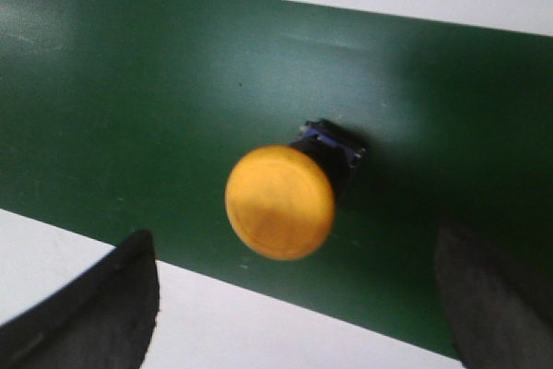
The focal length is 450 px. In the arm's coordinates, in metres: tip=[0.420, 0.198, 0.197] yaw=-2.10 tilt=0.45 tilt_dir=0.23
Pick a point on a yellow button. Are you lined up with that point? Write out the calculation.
Yellow button: pixel (279, 194)
Spot straight below the gripper: (328, 236)
Offset right in the picture: about -0.016 m
Offset up in the picture: about 0.013 m
Picture right, in the arm's axes = (cos(yaw), sin(yaw)) = (cos(-2.10), sin(-2.10)) = (-0.505, -0.863)
Picture up, in the arm's axes = (-sin(yaw), cos(yaw)) = (0.863, -0.505)
Move = offset right * picture right + offset up * picture up = -0.016 * (-0.505, -0.863) + 0.013 * (0.863, -0.505) = (0.019, 0.007) m
New position = tip + move = (0.420, 0.198) + (0.019, 0.007) = (0.439, 0.205) m
Length of the move = sqrt(0.019^2 + 0.007^2) = 0.02025 m
Lined up (within 0.02 m)? 0.02025 >= 0.02, so no
